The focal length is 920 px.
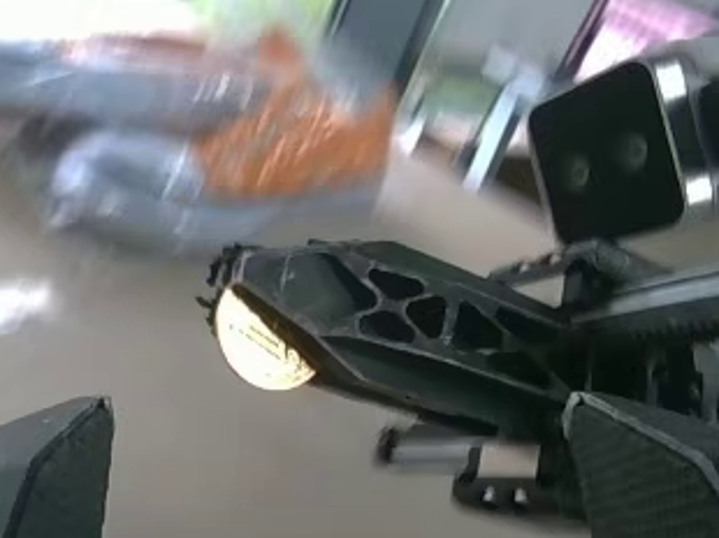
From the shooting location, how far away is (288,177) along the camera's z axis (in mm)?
526

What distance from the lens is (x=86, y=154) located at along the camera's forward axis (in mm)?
446

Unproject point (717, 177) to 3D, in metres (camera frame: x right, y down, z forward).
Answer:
(0.074, -0.018, 0.202)

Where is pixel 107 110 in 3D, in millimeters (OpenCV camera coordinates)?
(-130, -82, 474)

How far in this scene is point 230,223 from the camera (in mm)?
480

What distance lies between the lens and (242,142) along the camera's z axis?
1.685 feet

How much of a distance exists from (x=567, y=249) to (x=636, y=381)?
0.033 metres

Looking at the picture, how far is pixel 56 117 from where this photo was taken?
46.6cm

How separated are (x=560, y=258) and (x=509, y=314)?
0.019 metres

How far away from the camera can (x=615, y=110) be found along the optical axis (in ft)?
0.676

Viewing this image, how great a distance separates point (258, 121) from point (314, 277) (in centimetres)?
37.2

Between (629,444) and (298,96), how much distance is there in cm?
49.5

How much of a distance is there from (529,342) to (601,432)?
0.287 ft

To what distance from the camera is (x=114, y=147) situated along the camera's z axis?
45.0 cm

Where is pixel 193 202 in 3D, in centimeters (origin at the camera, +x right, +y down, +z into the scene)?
(-8.4, -3.3, 46.3)

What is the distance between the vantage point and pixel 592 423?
102mm

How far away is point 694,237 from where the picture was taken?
7.91 inches
